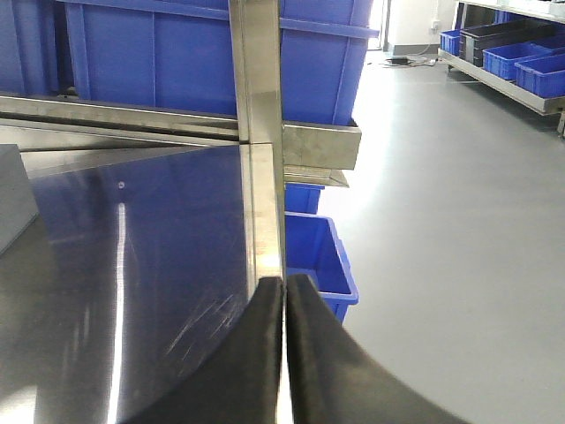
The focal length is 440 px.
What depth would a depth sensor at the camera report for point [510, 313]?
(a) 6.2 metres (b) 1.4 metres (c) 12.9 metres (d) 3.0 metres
(b)
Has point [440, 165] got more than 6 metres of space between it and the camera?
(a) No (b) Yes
(a)
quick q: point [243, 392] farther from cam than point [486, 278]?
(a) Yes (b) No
(b)
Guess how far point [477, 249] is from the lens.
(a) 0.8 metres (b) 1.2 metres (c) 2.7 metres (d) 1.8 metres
(d)
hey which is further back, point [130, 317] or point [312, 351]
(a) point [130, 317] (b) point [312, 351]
(a)
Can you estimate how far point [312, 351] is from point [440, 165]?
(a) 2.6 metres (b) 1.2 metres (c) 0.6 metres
(a)
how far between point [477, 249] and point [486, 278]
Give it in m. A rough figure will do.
0.2 metres.
